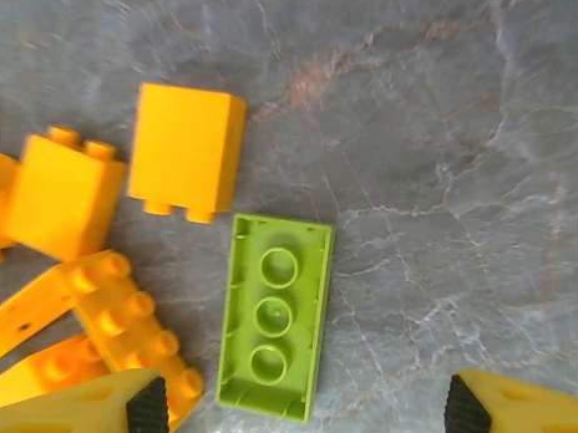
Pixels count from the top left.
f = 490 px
If a robot misplaced the lime green brick at (274, 316) onto the orange brick at (187, 149)'s location, which direction in the image fixes it, right or left? -> Right.
Reading the image from its top edge downward, does the lime green brick at (274, 316) come before the orange brick at (187, 149)? -> No.
Scanning the photo bottom row first and moving up, which gets encountered earlier, the lime green brick at (274, 316) or the orange brick at (187, 149)? -> The lime green brick.
If this photo were flipped horizontally, which side of the lime green brick at (274, 316) would the orange brick at (187, 149) appear on, left or right? -> Right.
